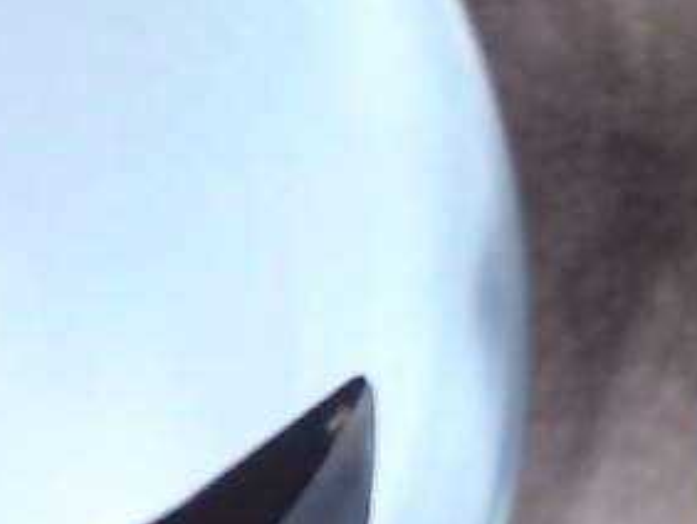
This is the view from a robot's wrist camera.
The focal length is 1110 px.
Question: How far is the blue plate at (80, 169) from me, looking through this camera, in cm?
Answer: 19.4

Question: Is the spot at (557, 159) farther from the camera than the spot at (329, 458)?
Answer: yes

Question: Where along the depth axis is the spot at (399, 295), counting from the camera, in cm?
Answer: 16.7

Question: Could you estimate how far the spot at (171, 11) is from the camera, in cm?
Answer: 18.4

